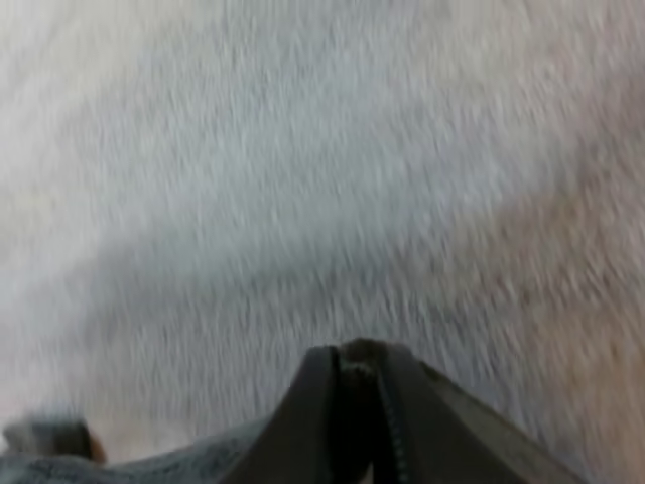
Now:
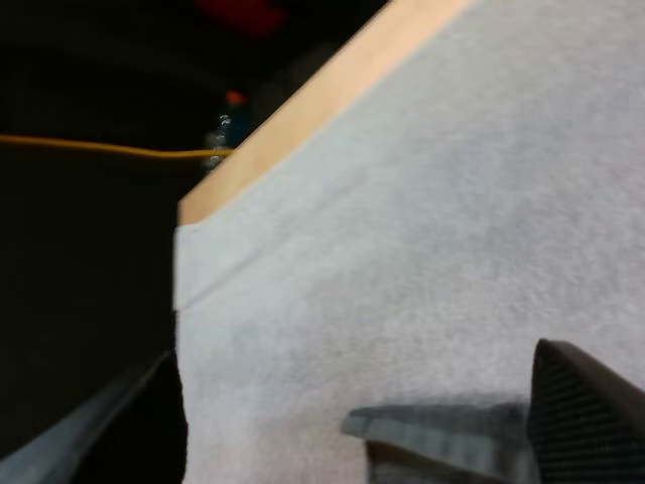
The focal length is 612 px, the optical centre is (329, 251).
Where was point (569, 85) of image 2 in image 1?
out of view
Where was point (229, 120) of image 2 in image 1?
out of view
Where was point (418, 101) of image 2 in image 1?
out of view
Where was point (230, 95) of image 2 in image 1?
out of view
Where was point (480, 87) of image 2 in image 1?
out of view
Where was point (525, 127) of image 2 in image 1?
out of view
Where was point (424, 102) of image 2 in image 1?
out of view
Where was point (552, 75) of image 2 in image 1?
out of view
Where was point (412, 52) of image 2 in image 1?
out of view
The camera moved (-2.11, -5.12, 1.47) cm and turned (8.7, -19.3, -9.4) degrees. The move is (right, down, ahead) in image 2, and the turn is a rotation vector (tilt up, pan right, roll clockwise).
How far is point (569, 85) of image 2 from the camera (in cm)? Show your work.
Match in image 1: out of view, so can't triangulate
Depth by eye ≈ 31.5 cm
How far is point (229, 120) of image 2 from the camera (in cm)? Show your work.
Match in image 1: out of view, so can't triangulate
Depth by eye ≈ 121.8 cm
